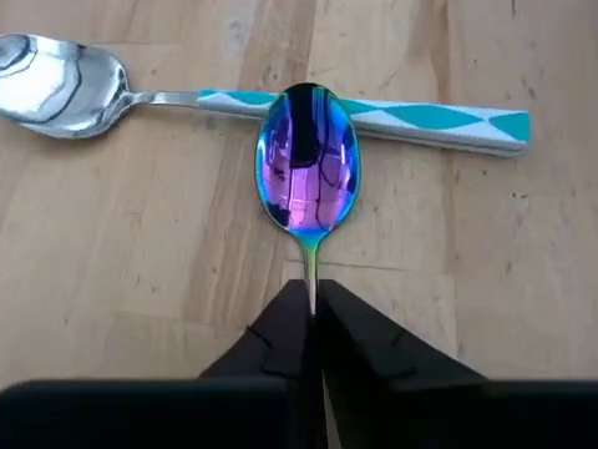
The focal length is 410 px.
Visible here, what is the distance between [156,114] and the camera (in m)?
0.097

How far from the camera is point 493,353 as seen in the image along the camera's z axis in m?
0.079

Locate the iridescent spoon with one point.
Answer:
(307,159)

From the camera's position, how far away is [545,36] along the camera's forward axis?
0.316 feet

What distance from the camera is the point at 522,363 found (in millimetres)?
78

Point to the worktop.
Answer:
(59, 313)

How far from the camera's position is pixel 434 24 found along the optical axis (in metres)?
0.099

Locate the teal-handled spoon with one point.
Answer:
(246,102)
